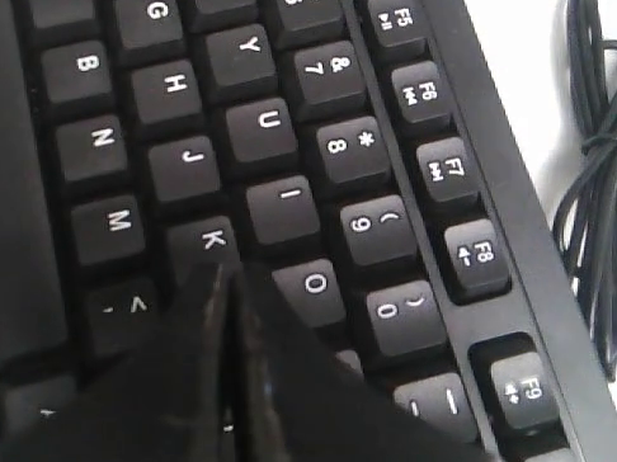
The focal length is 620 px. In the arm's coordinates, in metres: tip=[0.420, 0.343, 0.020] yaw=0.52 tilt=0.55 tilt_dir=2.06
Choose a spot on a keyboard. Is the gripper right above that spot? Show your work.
Keyboard: pixel (184, 76)
Going straight down, the gripper lands at: (227, 335)
Offset right in the picture ≈ -0.010 m
Offset up in the picture ≈ 0.059 m
Picture right, in the arm's axes = (cos(yaw), sin(yaw)) = (cos(0.52), sin(0.52)) = (0.868, 0.497)
Picture up, in the arm's axes = (-sin(yaw), cos(yaw)) = (-0.497, 0.868)
Move = offset right × picture right + offset up × picture up = -0.010 × (0.868, 0.497) + 0.059 × (-0.497, 0.868) = (-0.038, 0.046) m
New position = tip + move = (0.420, 0.343) + (-0.038, 0.046) = (0.382, 0.389) m
Length of the move = √((-0.038)² + 0.046²) = 0.060 m
Lined up (within 0.02 m)? 0.060 ≥ 0.02, so no
